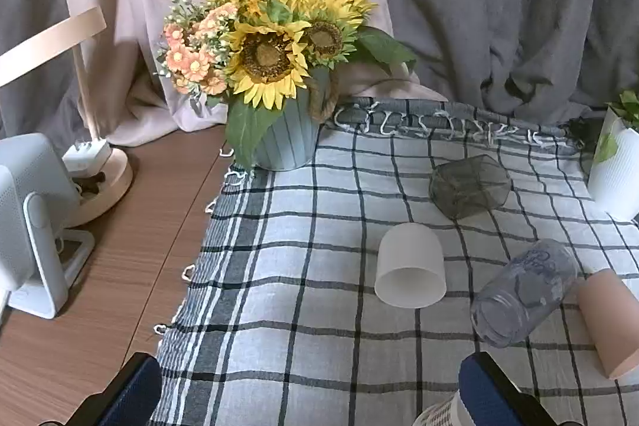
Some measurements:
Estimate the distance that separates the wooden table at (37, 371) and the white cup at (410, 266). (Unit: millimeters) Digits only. 419
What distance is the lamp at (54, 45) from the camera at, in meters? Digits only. 0.30
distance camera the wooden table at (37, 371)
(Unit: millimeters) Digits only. 312
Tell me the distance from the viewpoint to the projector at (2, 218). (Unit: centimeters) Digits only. 26
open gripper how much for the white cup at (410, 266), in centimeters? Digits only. 6
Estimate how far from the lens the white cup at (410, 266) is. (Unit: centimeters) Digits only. 31
